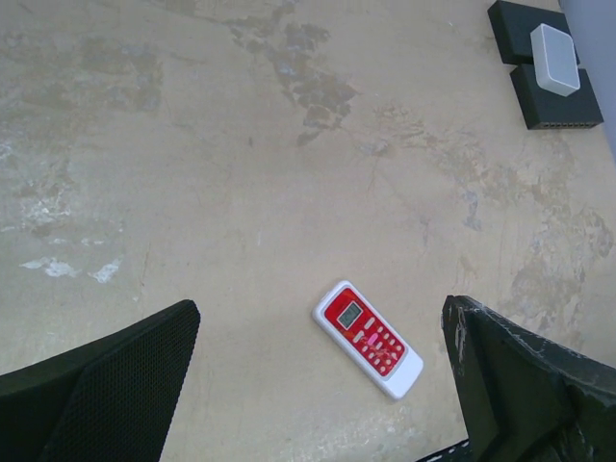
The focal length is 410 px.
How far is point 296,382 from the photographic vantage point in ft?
1.336

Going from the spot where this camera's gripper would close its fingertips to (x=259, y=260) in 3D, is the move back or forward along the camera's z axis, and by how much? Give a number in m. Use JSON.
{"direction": "forward", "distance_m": 0.279}

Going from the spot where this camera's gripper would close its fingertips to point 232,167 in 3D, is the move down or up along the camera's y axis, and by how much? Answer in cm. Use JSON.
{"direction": "up", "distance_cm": 9.2}

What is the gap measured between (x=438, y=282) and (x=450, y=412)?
14.8 cm

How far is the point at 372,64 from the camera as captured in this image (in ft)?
1.778

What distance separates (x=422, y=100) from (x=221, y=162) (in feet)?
0.952

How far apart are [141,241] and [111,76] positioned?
170 mm

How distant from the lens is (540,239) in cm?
56.2

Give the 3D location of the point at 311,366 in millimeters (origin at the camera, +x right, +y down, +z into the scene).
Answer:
(4, 136, 416)

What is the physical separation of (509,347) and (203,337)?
13.39 inches

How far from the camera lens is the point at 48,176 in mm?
388

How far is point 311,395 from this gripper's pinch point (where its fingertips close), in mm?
295

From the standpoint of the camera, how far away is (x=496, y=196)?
1.821 ft

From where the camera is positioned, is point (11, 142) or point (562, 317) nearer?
point (11, 142)

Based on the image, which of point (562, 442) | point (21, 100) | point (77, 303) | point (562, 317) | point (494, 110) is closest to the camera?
point (562, 442)

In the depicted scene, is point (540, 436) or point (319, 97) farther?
point (319, 97)

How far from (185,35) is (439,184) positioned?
1.138ft

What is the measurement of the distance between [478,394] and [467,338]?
0.054ft

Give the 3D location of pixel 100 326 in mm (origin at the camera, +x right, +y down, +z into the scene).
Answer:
(-176, 82, 369)

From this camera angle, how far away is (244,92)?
0.471 meters

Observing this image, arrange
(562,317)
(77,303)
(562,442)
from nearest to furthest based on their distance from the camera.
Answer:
(562,442) → (77,303) → (562,317)

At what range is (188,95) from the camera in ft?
1.474

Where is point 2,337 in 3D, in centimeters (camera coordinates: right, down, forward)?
(-23.9, 8.4, 34.7)

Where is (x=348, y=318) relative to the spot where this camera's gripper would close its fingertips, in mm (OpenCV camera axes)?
(36, 64, 276)

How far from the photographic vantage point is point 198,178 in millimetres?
429

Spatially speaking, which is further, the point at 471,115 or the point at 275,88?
the point at 471,115

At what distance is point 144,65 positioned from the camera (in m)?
0.442
